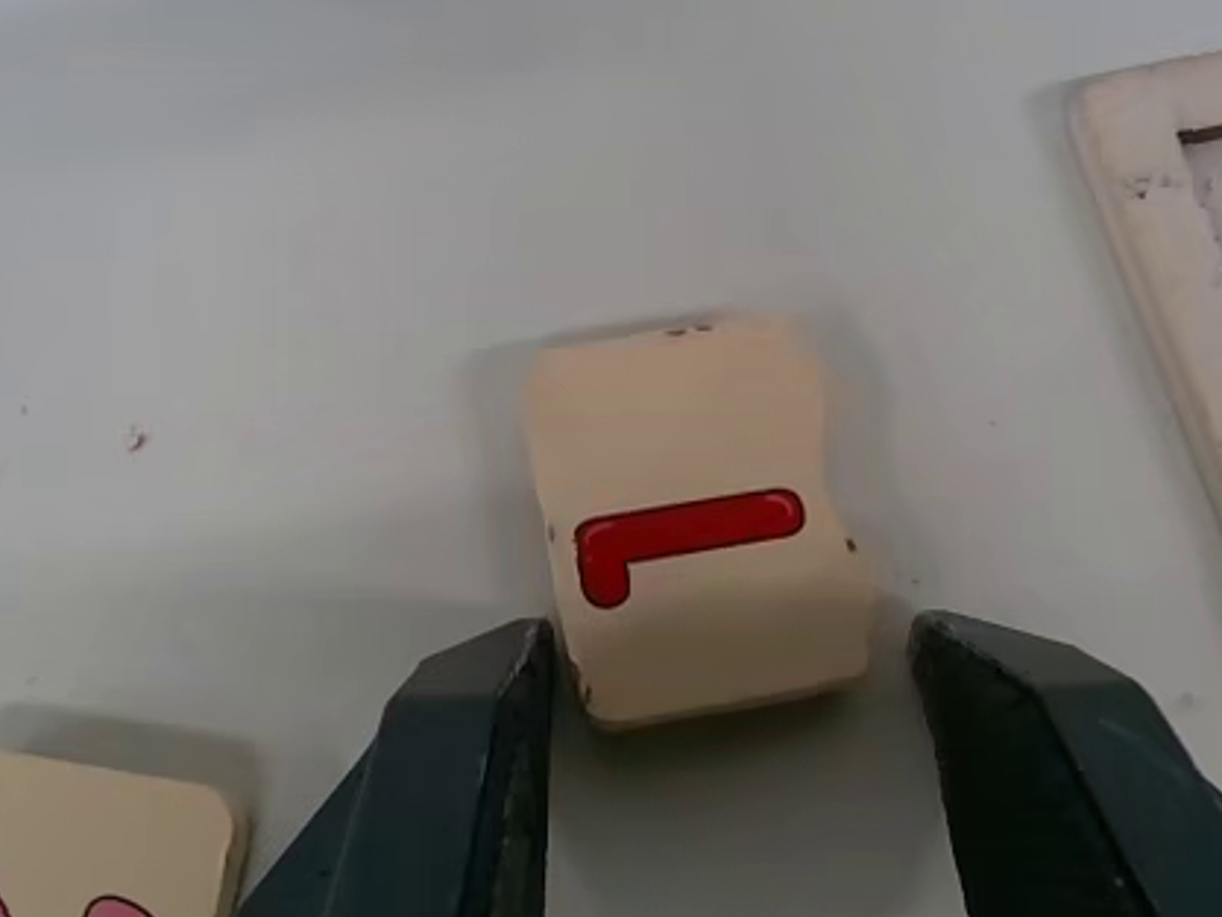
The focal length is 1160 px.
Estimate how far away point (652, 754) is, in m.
0.103
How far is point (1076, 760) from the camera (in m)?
0.071
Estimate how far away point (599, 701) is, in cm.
9.8
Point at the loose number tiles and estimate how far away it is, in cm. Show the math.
Pixel: (695, 522)
Endpoints: (548, 546), (829, 497)
Size in the image = sqrt((829 - 548)^2 + (546 - 497)^2) = 285 px
Actual size ≈ 2.5 cm
Distance = focal length * actual size / size in the image = 1160 * 2.5 / 285 = 10.2 cm
